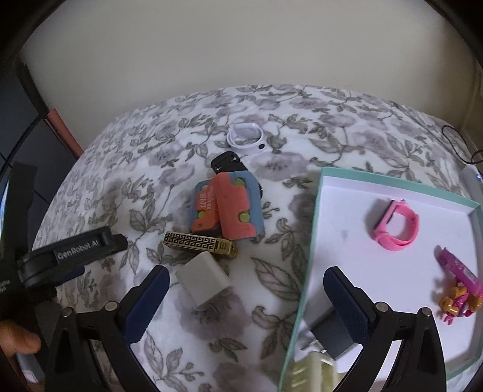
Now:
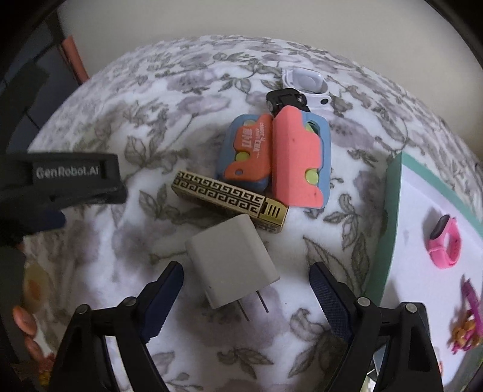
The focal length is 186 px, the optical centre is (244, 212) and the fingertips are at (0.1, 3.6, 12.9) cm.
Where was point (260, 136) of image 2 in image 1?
[210, 196]
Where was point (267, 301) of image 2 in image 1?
[233, 304]
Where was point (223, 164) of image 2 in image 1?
[191, 222]
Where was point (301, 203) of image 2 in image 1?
[239, 236]
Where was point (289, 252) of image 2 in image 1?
[243, 269]
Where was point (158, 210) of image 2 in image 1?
[160, 259]
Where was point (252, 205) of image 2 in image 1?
[210, 244]
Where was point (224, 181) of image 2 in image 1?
[192, 233]
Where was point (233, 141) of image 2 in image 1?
[195, 205]
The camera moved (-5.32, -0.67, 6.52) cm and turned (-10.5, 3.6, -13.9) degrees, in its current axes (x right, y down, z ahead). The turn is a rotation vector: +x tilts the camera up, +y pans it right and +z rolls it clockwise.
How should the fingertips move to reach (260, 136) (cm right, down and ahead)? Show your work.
In image 1: (210, 196)
Lens distortion: small
Corrected for the turn = (210, 196) rotated by (10.5, -3.6, 13.9) degrees = (206, 151)
Disparity in x = 206 - 260 = -54 px
Pixels from centre = 206 - 244 = -38 px
Depth = (focal length × move right - pixels from centre × move ahead) / disparity = (186 × (-5.32) - (-38) × 6.52) / (-54) = (-989.52 - (-247.76)) / (-54) = -741.76 / (-54) = 13.7 cm
Right of the camera ≈ 1.2 cm
Down from the camera ≈ -6.0 cm
Offset = (right, down, depth) - fingertips = (1.2, -6.0, 13.7) - (0.1, 3.6, 12.9) = (1.1, -9.6, 0.8) cm
Between the fingers? no
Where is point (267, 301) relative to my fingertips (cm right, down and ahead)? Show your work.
In image 1: (233, 304)
Lens distortion: too large to triangulate
Estimated depth ≈ 11.0 cm
Right of the camera ≈ 1.4 cm
Down from the camera ≈ 5.7 cm
Offset = (right, down, depth) - fingertips = (1.4, 5.7, 11.0) - (0.1, 3.6, 12.9) = (1.3, 2.1, -1.9) cm
Between the fingers? maybe
